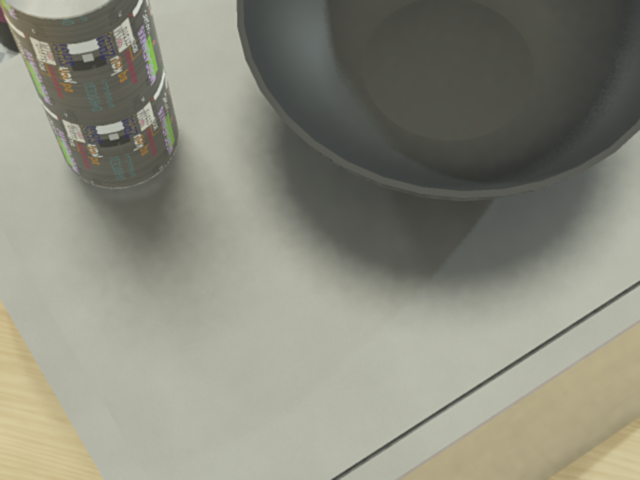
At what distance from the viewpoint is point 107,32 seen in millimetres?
423

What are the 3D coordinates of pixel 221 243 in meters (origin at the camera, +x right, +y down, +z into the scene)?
(-0.043, 0.002, 0.513)

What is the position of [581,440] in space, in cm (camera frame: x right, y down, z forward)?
(15.7, 12.0, 70.6)

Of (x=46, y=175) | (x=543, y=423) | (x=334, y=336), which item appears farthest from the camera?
(x=543, y=423)

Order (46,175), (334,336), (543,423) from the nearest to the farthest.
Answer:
1. (334,336)
2. (46,175)
3. (543,423)

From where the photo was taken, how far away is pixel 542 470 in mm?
713

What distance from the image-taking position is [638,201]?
1.707 feet

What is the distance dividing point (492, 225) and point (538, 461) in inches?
8.18

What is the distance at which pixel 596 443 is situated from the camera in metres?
0.764

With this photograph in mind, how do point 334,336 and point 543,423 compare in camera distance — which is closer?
point 334,336

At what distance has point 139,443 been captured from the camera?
475 millimetres

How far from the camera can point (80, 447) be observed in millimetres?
784

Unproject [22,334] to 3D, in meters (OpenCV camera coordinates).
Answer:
(-0.125, 0.040, 0.495)

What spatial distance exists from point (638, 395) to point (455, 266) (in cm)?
23.7

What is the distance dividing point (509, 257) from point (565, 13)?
0.125 metres

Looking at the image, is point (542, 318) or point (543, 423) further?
point (543, 423)

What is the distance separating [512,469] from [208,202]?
23.5 centimetres

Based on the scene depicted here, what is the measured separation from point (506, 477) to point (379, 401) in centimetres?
19.2

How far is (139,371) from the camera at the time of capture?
1.602ft

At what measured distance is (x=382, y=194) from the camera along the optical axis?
52.3 centimetres

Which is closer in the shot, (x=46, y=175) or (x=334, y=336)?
(x=334, y=336)

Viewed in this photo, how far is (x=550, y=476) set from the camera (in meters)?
0.764

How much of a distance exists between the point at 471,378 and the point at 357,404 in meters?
0.048
